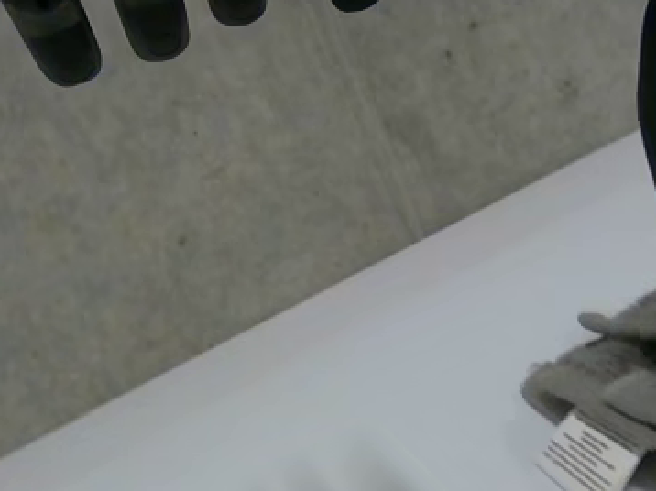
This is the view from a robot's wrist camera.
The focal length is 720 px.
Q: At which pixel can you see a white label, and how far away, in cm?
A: (589, 464), 24.7 cm
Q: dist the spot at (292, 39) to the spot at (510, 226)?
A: roughly 26.1 cm
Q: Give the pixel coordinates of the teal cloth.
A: not in frame
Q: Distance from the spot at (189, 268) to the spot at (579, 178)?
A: roughly 37.0 cm
